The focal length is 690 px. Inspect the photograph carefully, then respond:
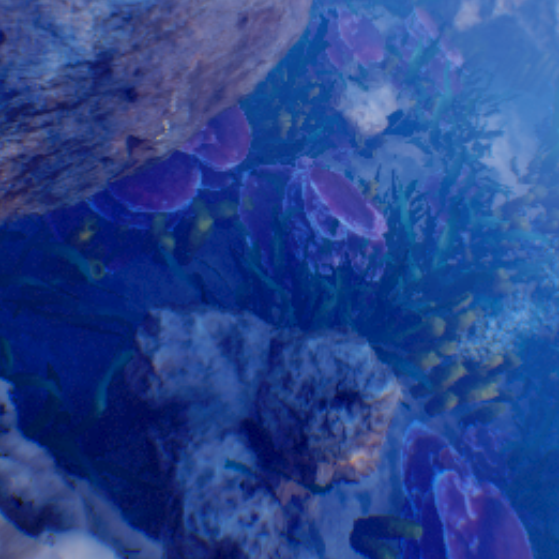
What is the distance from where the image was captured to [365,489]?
6.17 m

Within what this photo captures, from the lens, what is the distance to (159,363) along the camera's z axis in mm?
4833

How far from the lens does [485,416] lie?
7.02 meters

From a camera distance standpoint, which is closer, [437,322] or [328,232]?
[328,232]

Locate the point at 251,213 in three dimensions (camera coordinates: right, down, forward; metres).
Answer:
(-0.25, -0.70, 6.81)

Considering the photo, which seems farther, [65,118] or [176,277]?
[176,277]

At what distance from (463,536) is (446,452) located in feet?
2.49

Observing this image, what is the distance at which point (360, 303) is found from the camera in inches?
264

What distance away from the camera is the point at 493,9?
8981 millimetres

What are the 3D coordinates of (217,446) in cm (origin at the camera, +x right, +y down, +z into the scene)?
(-36, 98, 459)

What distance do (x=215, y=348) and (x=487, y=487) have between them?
2861mm

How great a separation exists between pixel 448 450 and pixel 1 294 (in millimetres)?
3999

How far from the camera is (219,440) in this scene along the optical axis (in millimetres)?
4618

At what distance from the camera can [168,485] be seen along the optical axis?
4.56 m

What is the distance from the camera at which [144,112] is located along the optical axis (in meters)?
4.75

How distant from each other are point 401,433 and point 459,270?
2.03 meters

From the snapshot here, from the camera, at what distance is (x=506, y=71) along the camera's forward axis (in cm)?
1007

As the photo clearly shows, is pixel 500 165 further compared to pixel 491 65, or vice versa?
pixel 491 65

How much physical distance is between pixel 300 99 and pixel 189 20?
9.25 ft

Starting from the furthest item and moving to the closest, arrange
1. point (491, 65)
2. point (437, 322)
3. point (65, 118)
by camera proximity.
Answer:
point (491, 65) > point (437, 322) > point (65, 118)

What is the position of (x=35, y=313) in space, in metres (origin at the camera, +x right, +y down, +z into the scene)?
(-1.71, 0.19, 5.18)

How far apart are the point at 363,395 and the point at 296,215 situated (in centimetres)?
246

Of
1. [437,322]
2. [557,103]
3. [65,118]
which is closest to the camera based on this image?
[65,118]
